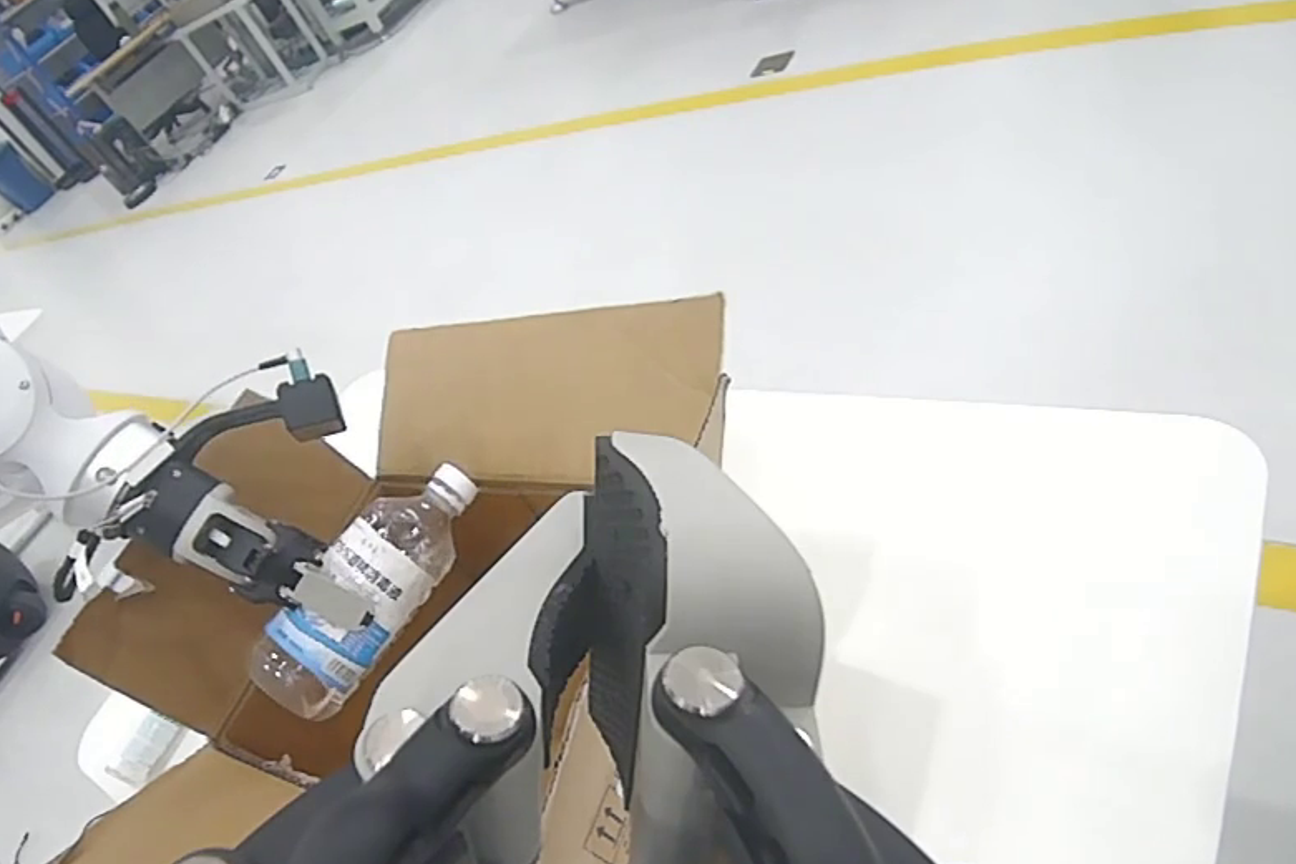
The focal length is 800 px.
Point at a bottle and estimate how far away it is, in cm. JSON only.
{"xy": [394, 549], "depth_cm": 49.3}
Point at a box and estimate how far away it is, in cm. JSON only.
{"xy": [520, 403], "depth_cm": 55.6}
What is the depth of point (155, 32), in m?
4.237
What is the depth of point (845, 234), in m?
1.855
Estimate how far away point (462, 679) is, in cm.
9.6
